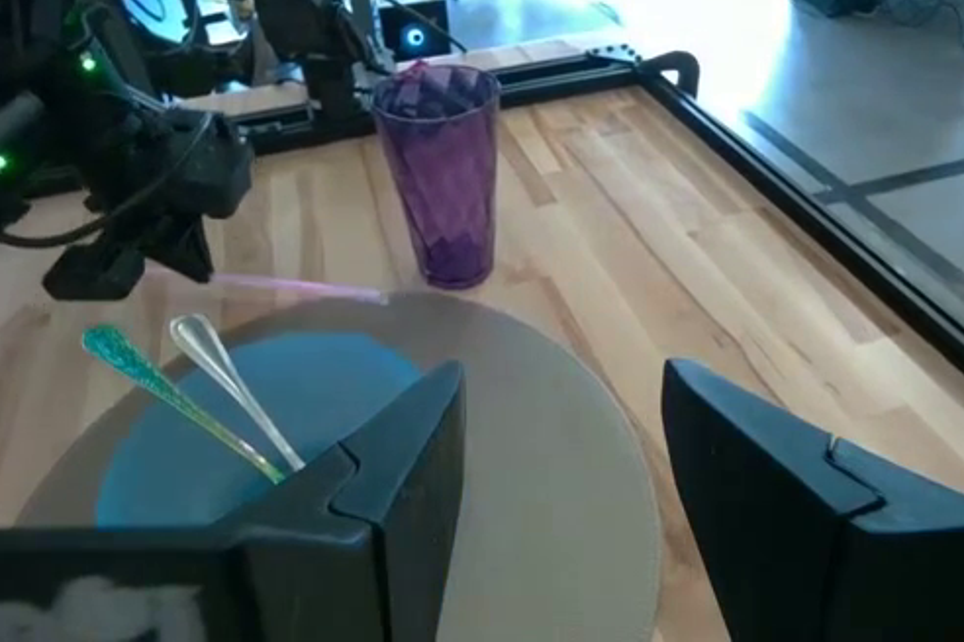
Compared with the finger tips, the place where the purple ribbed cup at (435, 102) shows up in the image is higher.
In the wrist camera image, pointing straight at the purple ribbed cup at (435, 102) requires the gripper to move up.
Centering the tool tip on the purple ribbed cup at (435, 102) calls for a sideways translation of 7.0 centimeters left.
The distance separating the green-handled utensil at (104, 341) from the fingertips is 34.2 centimeters.
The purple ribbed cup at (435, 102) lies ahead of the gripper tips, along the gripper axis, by 39.1 centimeters.
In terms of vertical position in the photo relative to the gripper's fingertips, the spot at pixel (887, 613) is further down.
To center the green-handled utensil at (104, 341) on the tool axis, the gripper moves 24.0 centimeters left and 9.8 centimeters down.
